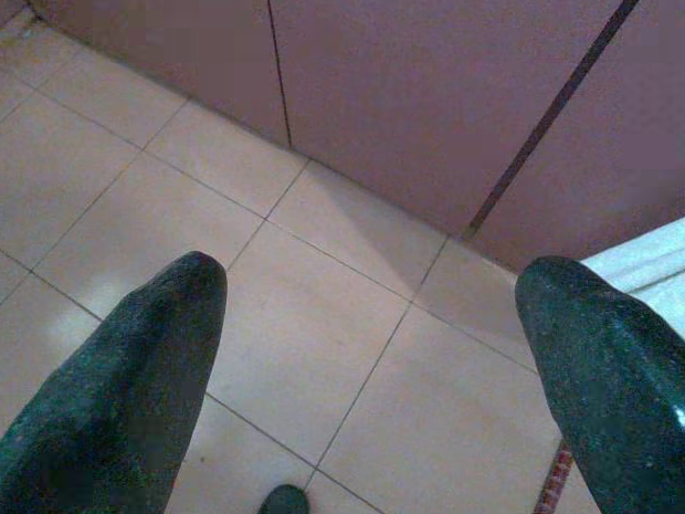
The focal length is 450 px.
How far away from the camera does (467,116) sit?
0.534m

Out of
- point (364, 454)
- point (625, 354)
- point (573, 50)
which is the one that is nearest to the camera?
point (625, 354)

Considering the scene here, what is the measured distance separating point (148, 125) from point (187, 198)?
20.1 cm

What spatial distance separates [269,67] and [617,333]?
2.296ft

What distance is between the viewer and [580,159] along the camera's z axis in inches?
19.50

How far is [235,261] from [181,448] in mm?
763

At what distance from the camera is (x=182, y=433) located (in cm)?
7.8

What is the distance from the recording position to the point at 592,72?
403 millimetres

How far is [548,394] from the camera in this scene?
0.298ft

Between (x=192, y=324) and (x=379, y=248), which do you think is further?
(x=379, y=248)

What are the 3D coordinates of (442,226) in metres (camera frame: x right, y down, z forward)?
(0.185, -0.058, 0.822)

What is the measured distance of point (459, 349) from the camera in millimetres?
758

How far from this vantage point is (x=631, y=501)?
6.5 centimetres

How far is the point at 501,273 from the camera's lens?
2.639 feet

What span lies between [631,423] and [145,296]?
77mm

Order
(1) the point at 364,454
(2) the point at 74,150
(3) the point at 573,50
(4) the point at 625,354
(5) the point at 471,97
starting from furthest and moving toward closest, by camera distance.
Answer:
(2) the point at 74,150
(1) the point at 364,454
(5) the point at 471,97
(3) the point at 573,50
(4) the point at 625,354

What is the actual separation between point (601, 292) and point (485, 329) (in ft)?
2.404

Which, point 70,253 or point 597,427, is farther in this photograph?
point 70,253

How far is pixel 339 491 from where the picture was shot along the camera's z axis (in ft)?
2.230

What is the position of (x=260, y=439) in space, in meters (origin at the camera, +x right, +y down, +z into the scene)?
(-0.130, 0.288, 0.706)

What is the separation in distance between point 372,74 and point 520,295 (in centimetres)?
52.3

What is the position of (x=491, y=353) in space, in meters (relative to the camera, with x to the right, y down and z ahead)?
(0.251, 0.162, 0.755)

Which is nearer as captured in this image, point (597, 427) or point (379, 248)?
point (597, 427)
